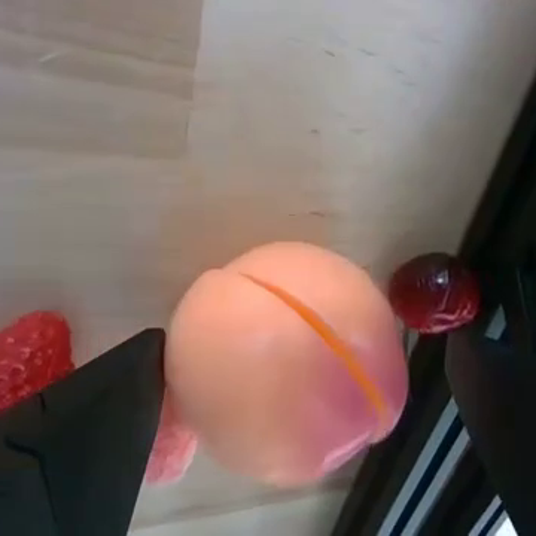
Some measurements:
Question: Suppose the picture is spun 180°: on which side of the dark red cherry at x=434, y=291 does the pink peach land, left or right?
Answer: right

Question: With a barrier placed midway between the dark red cherry at x=434, y=291 and the pink peach, which side of it in the image, right or left, would the arm reach to grab the pink peach?
Answer: left

